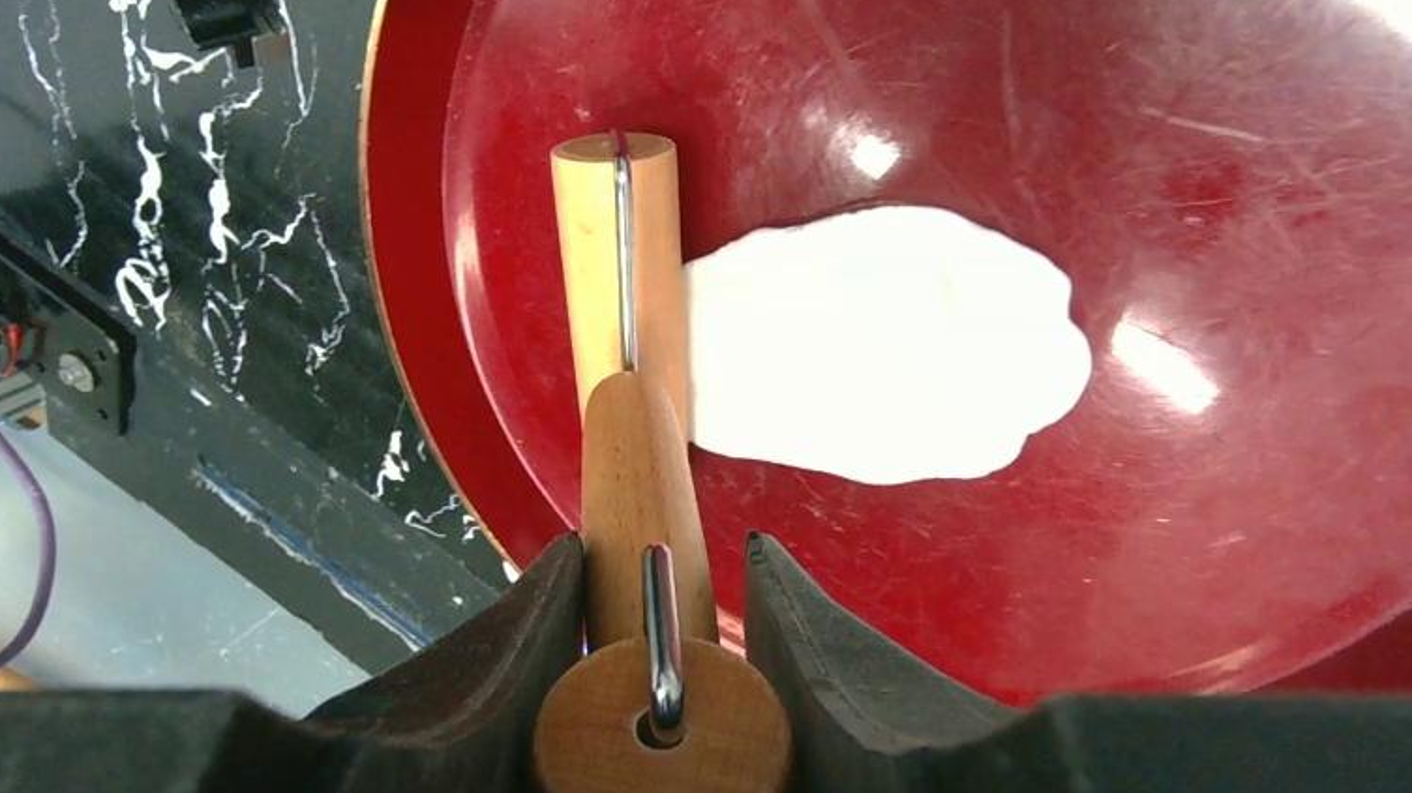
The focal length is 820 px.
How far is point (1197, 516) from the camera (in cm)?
20.4
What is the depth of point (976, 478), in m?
0.224
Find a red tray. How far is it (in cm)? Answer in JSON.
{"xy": [1204, 137], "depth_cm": 16.5}
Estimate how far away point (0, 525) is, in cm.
52.8
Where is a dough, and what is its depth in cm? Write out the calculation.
Pixel: (895, 351)
Edges: (884, 206), (896, 482)
Size in pixels = sqrt((896 - 884)^2 + (482 - 206)^2) = 276 px
Physical size ≈ 7.7 cm
Depth = focal length * physical size / size in pixels = 820 * 7.7 / 276 = 22.9 cm
